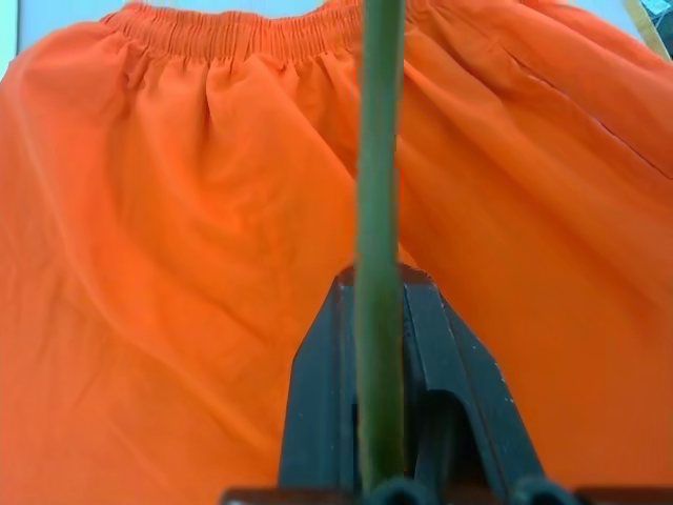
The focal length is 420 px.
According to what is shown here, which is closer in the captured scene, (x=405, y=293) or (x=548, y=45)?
(x=405, y=293)

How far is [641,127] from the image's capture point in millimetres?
168

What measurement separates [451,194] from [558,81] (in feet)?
0.221

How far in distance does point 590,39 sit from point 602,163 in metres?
0.061

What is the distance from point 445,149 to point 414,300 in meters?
0.133

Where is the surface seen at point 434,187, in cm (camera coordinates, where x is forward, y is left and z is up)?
(18.4, -4.4, 2.9)

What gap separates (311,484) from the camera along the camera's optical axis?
5.5 centimetres

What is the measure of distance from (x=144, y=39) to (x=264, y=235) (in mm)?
137

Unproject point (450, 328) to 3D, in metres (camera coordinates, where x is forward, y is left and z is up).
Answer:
(0.068, -0.019, -0.012)

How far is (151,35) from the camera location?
218 mm

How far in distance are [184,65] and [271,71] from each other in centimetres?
4.9

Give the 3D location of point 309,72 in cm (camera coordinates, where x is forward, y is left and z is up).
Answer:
(20.9, 1.4, 9.2)

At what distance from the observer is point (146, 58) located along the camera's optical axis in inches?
8.48

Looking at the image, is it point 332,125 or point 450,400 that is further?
point 332,125

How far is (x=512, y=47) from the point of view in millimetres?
188

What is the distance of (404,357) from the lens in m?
0.066

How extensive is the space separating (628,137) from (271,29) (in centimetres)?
17.6

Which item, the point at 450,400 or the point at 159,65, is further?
the point at 159,65

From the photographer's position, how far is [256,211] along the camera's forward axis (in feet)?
0.576

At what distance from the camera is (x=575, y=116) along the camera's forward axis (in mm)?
177

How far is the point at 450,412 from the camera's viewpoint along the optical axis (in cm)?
6.0
